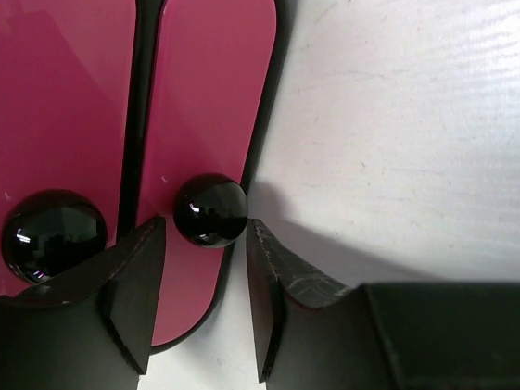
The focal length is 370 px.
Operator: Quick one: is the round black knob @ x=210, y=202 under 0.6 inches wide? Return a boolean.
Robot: False
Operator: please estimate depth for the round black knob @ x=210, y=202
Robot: About 133 millimetres.
